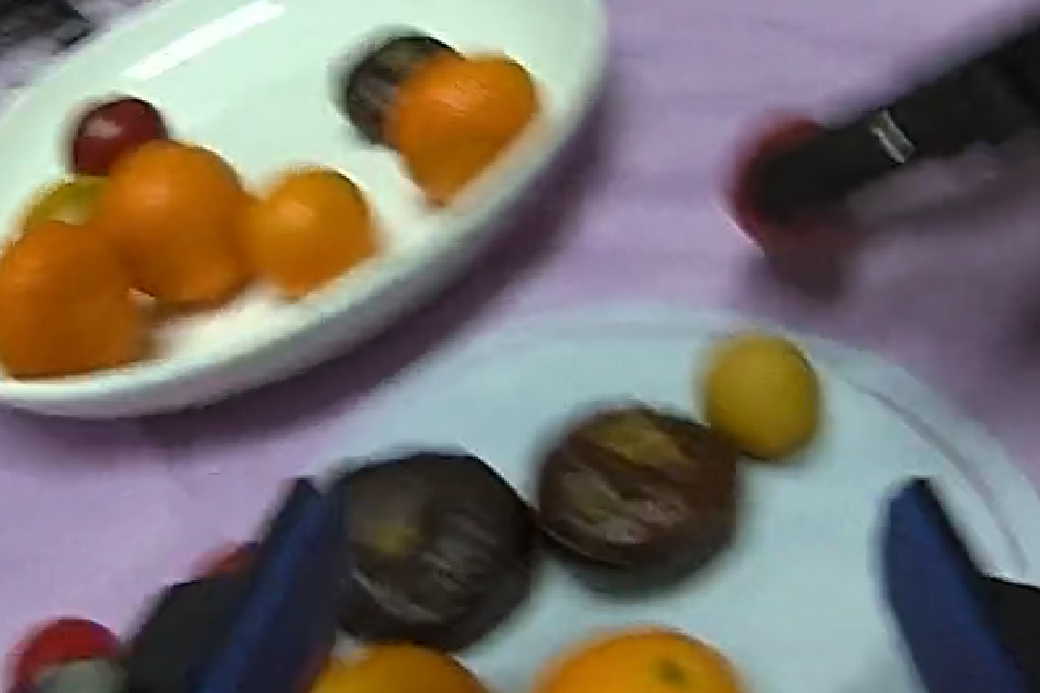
The estimated distance from the small yellow fruit at x=754, y=385 to the white oval dish at x=244, y=57 is 28 cm.
The estimated depth of the white oval dish at x=244, y=57 from the camera is 38 cm.
The small yellow fruit at x=754, y=385 is at a depth of 20 cm.
